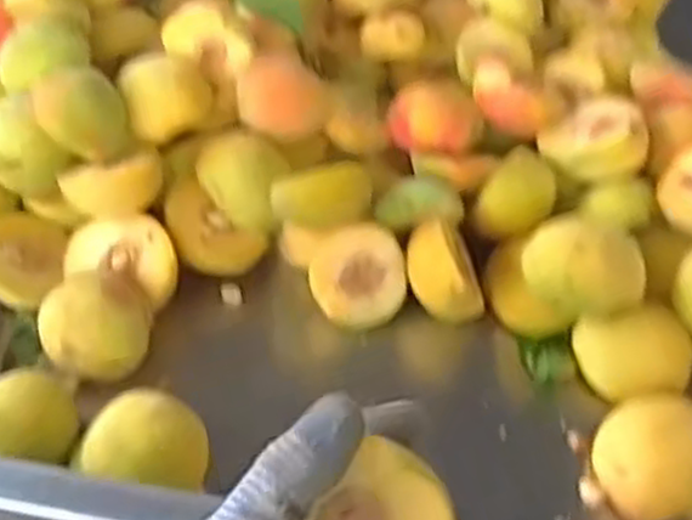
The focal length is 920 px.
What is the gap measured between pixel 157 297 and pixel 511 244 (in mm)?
206

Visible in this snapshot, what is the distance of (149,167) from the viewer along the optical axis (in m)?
0.523

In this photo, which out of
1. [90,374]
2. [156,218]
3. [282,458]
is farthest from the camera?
[156,218]

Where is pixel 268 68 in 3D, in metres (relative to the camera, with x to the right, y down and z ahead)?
(-0.047, -0.116, 0.552)

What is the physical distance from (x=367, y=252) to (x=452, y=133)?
10.4cm

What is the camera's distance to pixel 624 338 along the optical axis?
505 mm

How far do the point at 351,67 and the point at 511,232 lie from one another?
0.155 metres

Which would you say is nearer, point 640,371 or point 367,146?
point 640,371

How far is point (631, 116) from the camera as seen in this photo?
1.816 feet

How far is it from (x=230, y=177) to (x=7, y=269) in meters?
0.138

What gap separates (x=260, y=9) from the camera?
0.586 metres

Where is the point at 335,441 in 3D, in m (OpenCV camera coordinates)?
(-0.003, 0.056, 0.288)

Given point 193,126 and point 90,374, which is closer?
point 90,374

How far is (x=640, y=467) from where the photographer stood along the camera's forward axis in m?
0.454

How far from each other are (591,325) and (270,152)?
8.39 inches

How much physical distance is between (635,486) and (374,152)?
251 millimetres

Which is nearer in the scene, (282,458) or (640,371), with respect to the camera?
(282,458)

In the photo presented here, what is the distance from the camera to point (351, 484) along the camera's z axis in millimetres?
307

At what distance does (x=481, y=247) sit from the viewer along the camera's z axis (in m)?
0.559

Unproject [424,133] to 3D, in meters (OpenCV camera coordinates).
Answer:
(0.049, -0.079, 0.571)

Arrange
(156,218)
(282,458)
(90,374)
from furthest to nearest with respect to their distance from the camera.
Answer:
1. (156,218)
2. (90,374)
3. (282,458)

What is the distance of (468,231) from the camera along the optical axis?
55.8 centimetres

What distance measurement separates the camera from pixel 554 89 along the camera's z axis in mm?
618
